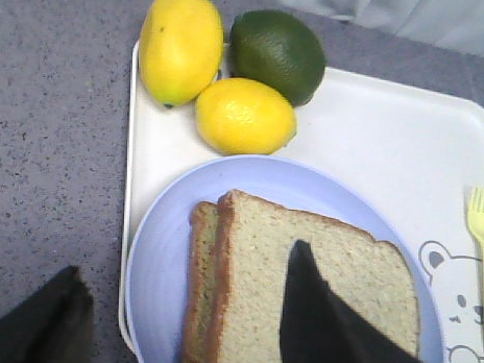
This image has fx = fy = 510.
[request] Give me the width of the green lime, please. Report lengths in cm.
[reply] 7.9 cm.
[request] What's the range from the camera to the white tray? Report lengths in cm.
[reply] 47.9 cm.
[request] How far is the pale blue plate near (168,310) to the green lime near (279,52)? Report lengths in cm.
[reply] 19.7 cm.
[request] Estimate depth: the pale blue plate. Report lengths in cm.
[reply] 32.5 cm.
